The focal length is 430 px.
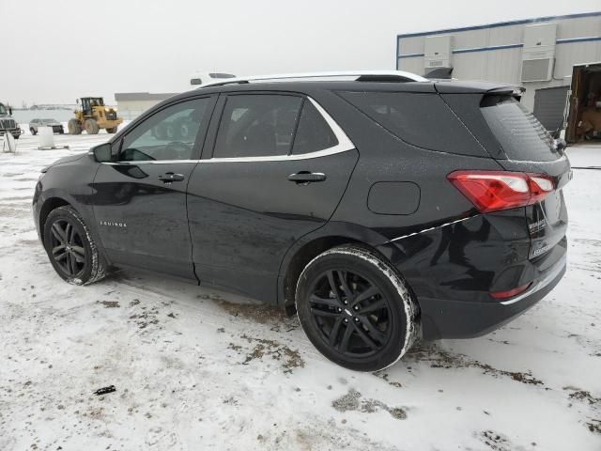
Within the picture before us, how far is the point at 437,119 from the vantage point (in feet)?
7.48

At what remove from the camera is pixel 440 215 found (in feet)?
7.06

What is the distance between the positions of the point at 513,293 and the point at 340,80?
1.54 m

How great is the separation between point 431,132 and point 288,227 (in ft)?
3.19

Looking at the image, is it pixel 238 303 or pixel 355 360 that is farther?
pixel 238 303

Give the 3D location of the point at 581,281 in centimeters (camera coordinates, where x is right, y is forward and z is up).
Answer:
(245, 378, -49)

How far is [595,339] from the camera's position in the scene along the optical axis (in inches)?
114

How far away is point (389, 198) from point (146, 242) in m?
1.97

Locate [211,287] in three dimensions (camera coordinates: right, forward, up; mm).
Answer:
(-642, 3139, -445)

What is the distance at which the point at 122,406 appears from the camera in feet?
7.59

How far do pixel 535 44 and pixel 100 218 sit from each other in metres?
20.3

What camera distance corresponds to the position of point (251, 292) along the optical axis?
2938 millimetres

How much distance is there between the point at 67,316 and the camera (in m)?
3.34

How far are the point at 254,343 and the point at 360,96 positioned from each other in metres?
1.73

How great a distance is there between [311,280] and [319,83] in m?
1.21

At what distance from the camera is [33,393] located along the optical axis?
2.43 meters

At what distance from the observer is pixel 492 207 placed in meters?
2.08

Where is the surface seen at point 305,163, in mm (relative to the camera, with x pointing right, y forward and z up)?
(31, 2566, 364)

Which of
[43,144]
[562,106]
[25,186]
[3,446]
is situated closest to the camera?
[3,446]

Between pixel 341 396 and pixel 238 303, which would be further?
pixel 238 303

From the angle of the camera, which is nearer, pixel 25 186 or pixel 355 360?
pixel 355 360

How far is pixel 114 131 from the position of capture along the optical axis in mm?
31938

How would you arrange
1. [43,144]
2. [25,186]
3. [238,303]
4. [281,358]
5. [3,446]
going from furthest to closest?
[43,144] → [25,186] → [238,303] → [281,358] → [3,446]
